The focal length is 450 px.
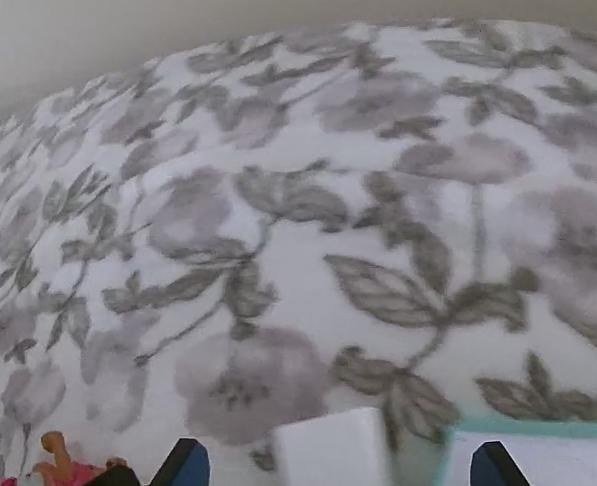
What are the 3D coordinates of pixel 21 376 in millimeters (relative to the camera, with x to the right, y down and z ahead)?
(-192, 80, 253)

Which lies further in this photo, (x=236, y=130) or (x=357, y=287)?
(x=236, y=130)

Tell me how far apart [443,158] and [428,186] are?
0.033 m

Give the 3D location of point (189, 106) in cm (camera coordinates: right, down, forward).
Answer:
(-8.8, -11.1, 34.1)

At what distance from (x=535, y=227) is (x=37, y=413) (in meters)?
0.300

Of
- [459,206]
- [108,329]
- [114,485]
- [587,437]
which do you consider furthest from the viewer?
[108,329]

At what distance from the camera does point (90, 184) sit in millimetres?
335

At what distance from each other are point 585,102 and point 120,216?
31.1cm

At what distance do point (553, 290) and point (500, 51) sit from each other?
0.611 ft

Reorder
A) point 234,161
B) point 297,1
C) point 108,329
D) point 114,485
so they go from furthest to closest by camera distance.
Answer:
point 297,1 → point 234,161 → point 108,329 → point 114,485

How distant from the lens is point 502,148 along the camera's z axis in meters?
0.223

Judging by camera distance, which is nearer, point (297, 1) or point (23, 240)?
point (23, 240)

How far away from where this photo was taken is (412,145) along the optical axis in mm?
242

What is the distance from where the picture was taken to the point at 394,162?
9.39 inches

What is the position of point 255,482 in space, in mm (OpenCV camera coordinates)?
(-20, 101, 171)

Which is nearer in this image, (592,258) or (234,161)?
(592,258)

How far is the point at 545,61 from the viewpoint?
253 mm

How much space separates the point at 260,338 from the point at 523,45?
265mm

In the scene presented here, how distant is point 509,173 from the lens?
212mm

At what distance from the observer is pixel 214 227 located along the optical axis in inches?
9.87

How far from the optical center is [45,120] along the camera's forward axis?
0.458 m

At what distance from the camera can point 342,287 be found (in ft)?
0.680

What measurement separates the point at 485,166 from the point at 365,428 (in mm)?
149
